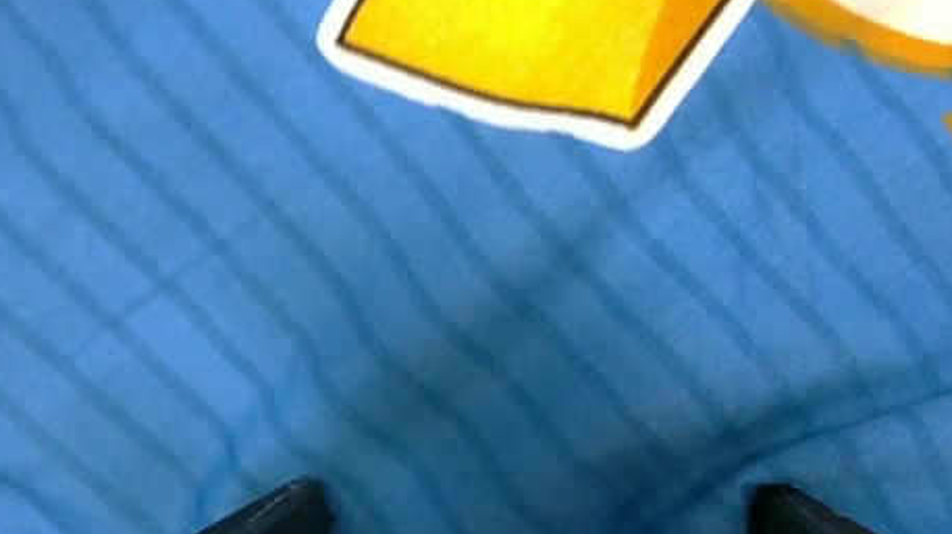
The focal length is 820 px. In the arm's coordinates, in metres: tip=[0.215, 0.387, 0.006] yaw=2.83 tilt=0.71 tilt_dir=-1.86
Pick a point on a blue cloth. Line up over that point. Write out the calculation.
Blue cloth: at (192, 273)
Where the gripper would land: (533, 499)
Gap right in the image ~ -0.057 m
Gap up in the image ~ 0.041 m
Image right, in the arm's axes = (cos(yaw), sin(yaw)) = (cos(2.83), sin(2.83)) = (-0.952, 0.307)
Image up, in the arm's axes = (-sin(yaw), cos(yaw)) = (-0.307, -0.952)
Move = gap right * image right + gap up * image up = -0.057 * (-0.952, 0.307) + 0.041 * (-0.307, -0.952) = (0.042, -0.057) m
Goal = tip + move = (0.215, 0.387) + (0.042, -0.057) = (0.257, 0.330) m
Distance to move = sqrt(0.042**2 + (-0.057)**2) = 0.071 m
Lined up already (within 0.02 m)? 0.071 >= 0.02, so no
